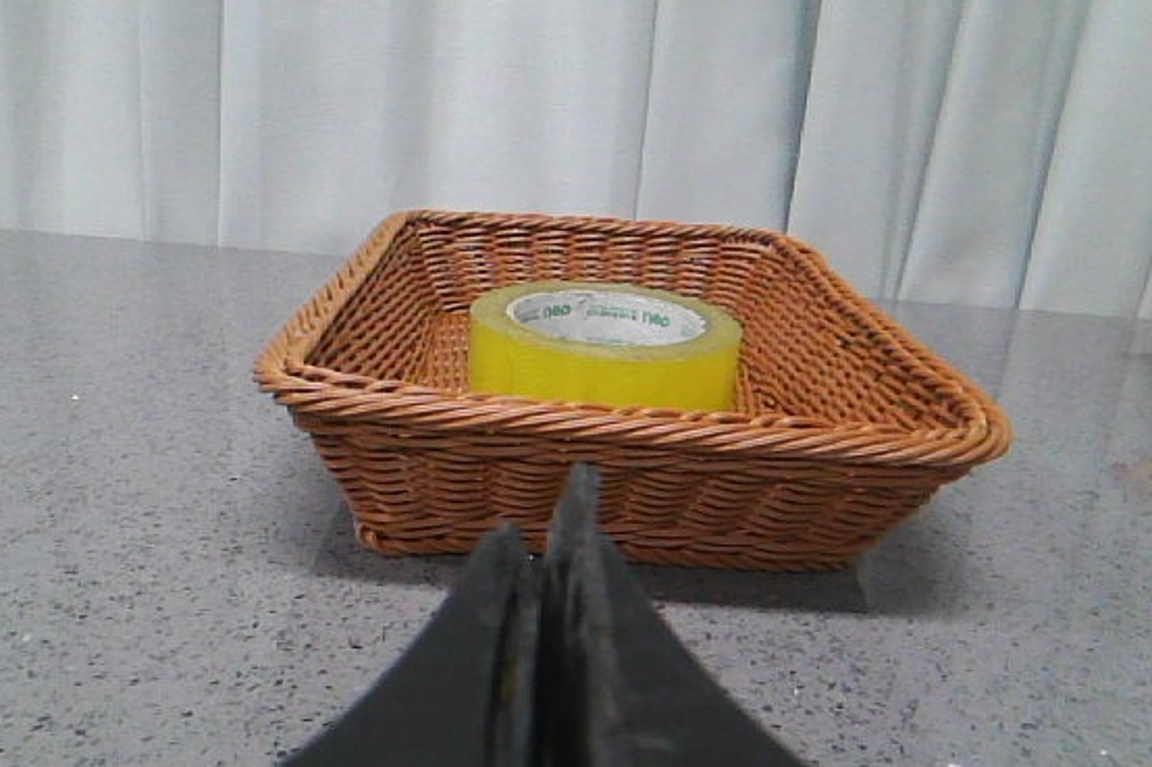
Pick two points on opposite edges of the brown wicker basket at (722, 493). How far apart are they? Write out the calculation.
Physical size ≈ 23.8 cm
Opposite edges: (256, 374), (997, 408)
Size in pixels = √((997 - 256)² + (408 - 374)²) = 742 px
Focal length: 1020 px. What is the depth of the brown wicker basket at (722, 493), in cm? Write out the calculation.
Depth = focal length × physical size / size in pixels = 1020 × 23.8 / 742 = 32.7 cm
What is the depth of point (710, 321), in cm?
42.1
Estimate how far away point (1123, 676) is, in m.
0.313
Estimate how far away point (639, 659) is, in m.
0.086
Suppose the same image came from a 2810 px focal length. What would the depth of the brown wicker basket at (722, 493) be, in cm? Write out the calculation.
Depth = focal length × physical size / size in pixels = 2810 × 23.8 / 742 = 90.1 cm
